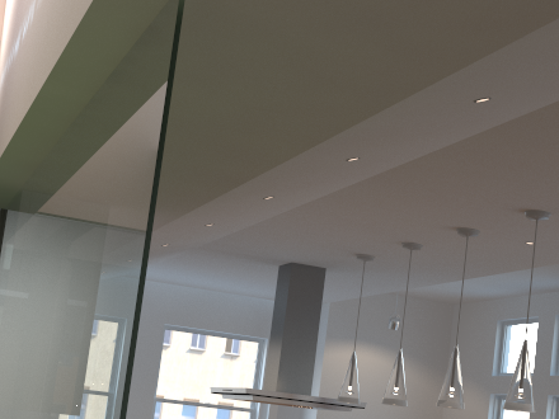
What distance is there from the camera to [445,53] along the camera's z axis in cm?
273

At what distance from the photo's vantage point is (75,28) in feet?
9.72

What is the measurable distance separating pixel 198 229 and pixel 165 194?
1.49 meters

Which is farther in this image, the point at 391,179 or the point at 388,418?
the point at 388,418

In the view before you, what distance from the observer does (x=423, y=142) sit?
14.0 feet

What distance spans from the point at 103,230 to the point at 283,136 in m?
0.93

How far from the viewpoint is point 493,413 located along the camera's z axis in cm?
997

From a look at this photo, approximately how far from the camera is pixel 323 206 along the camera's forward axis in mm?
6073

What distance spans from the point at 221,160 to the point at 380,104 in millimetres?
1086

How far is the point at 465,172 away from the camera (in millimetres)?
4907

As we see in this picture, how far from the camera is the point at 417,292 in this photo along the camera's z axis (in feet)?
34.2

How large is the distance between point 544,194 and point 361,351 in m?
5.68

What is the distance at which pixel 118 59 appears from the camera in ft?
10.3

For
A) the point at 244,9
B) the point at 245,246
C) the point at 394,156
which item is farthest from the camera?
the point at 245,246

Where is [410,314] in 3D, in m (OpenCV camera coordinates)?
(1.27, 1.01, 10.83)

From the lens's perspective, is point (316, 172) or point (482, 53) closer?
point (482, 53)

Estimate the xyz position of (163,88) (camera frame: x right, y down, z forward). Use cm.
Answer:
(-25, -26, 254)

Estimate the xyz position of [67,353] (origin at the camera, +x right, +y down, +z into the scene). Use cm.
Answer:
(-58, 40, 316)

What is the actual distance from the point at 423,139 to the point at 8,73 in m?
1.91

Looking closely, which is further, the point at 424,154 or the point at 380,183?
the point at 380,183

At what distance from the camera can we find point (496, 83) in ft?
10.3

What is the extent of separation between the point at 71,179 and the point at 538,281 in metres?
5.85

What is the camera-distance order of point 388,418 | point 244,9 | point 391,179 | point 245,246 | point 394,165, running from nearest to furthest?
point 244,9 → point 394,165 → point 391,179 → point 245,246 → point 388,418
